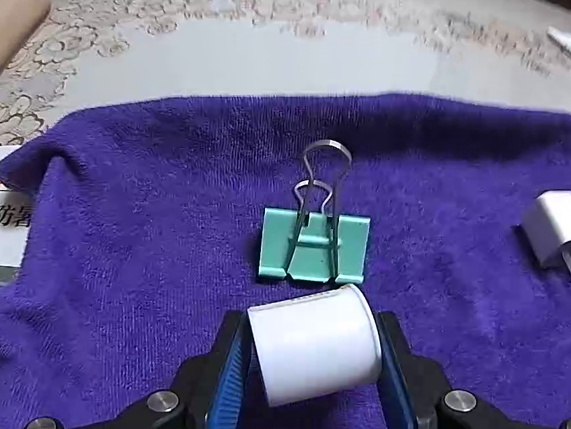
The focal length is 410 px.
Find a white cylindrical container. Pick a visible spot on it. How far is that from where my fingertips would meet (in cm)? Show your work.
Where the fingertips would meet: at (308, 326), depth ≈ 13.1 cm
White cylindrical container: at (317, 344), depth ≈ 10.3 cm
Forward = object depth - fingertip depth = 10.3 - 13.1 = -2.8 cm
Right of the fingertips ≈ 0.2 cm
Down from the fingertips ≈ -0.3 cm
Distance = sqrt(forward^2 + right^2 + down^2) = sqrt((-2.8)^2 + 0.2^2 + (-0.3)^2) = 2.8 cm
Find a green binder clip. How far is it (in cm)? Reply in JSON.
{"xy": [299, 238], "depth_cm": 15.6}
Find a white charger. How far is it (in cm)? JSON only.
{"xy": [557, 225], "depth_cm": 16.8}
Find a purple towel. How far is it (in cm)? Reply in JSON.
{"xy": [149, 195], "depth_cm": 17.0}
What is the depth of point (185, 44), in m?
0.27
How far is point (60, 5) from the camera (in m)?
0.31
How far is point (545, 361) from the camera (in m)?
0.15
